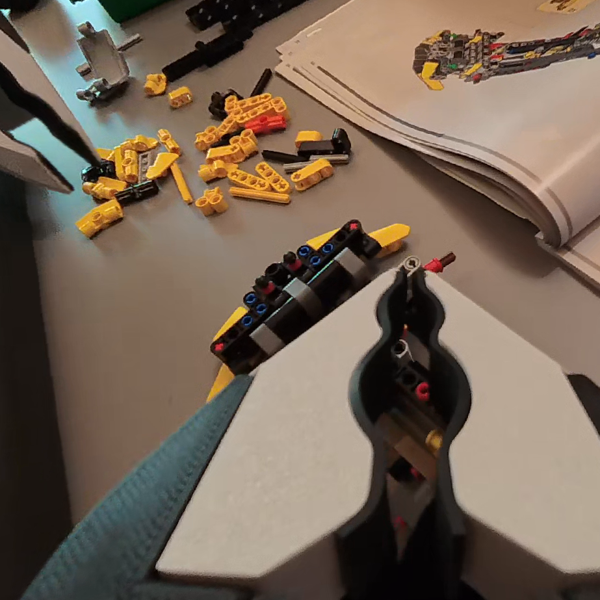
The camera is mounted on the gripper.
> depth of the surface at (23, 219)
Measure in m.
0.372 metres
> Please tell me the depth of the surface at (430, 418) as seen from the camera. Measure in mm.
190 millimetres
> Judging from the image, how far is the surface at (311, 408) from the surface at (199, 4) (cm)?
44.5 centimetres
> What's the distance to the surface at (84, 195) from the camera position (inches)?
14.8 inches
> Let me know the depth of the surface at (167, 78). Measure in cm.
41.5 centimetres
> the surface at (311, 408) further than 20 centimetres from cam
No
